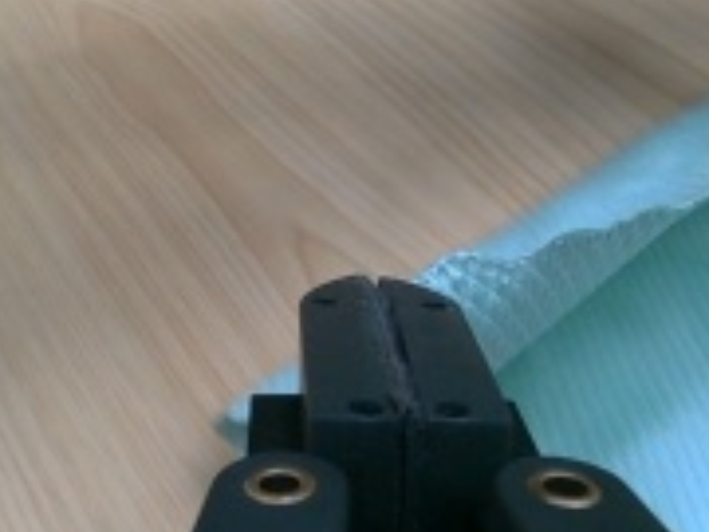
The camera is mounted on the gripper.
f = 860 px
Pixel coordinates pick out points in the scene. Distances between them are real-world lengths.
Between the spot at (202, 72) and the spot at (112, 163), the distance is 4.5 cm.
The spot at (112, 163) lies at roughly 22.2 cm from the camera.
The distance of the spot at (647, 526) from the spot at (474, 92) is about 18.8 cm.
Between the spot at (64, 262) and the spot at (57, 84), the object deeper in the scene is the spot at (57, 84).
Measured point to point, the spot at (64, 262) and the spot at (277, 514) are 14.5 cm apart.
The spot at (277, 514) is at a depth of 6.9 cm.
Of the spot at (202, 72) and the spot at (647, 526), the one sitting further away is the spot at (202, 72).
